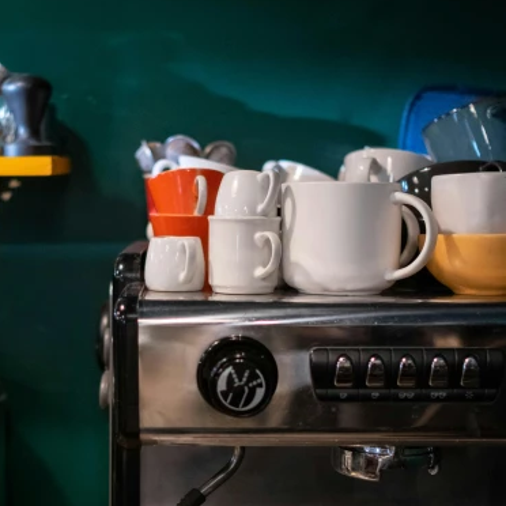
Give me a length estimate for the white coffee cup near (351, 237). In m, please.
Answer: 0.14 m end to end.
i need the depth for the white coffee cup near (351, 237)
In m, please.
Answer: Looks like 1.47 m.
